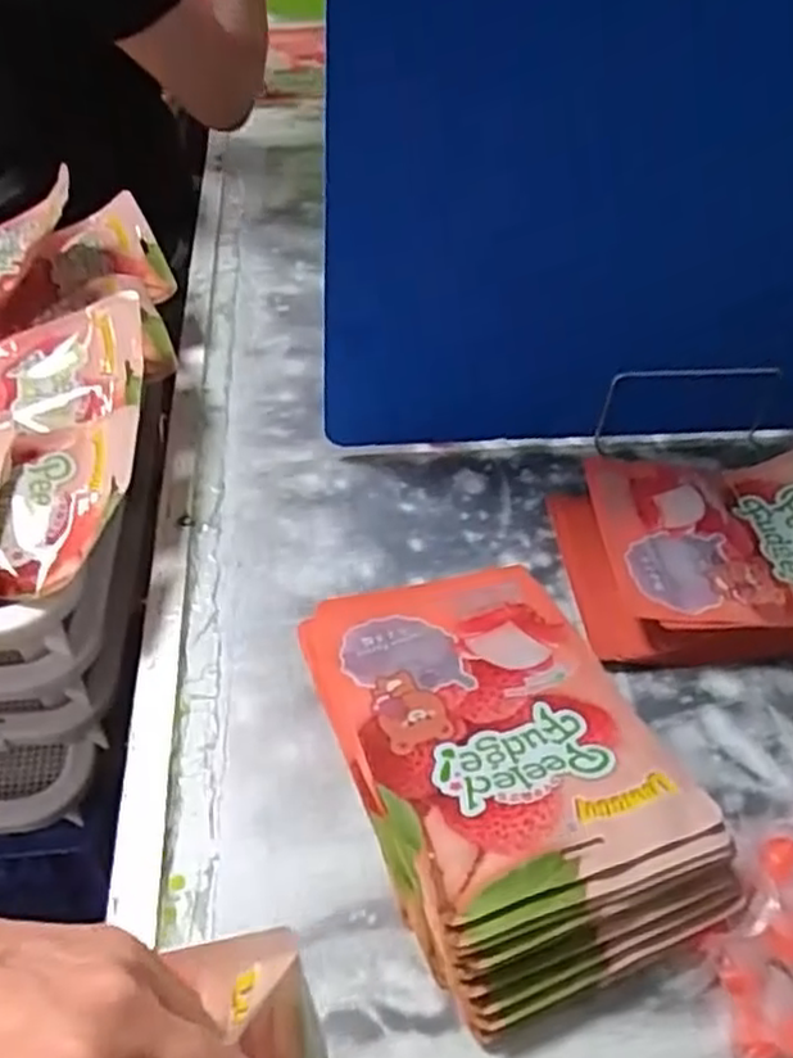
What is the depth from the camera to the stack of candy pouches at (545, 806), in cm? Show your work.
Edges: (412, 584), (609, 983)
Actual span across the view ≈ 25.5 cm
Span in the image = sqrt((609 - 412)^2 + (983 - 584)^2) = 445 px
Focal length ≈ 840 px
Distance from the camera = focal length * actual span / span in the image = 840 * 25.5 / 445 = 48.1 cm
